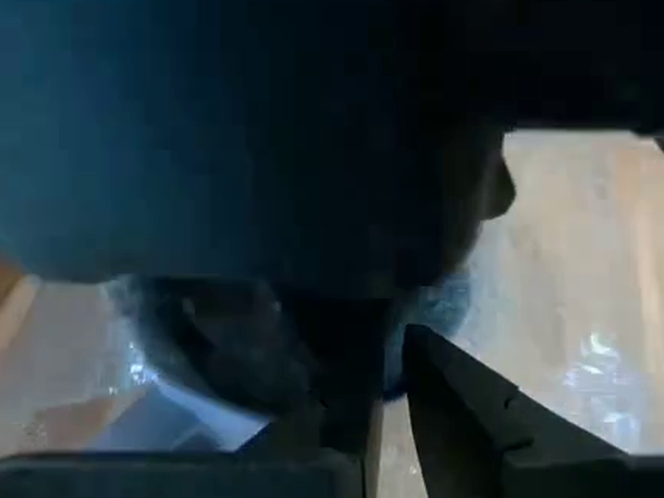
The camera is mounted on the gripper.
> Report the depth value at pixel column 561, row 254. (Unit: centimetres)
roughly 24.3cm
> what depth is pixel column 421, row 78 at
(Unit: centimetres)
roughly 4.8cm
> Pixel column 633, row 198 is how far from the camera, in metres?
roughly 0.262m
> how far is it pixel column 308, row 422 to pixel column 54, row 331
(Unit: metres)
roughly 0.198m
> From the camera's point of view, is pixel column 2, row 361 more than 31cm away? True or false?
false
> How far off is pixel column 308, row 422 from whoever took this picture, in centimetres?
roughly 6.3cm
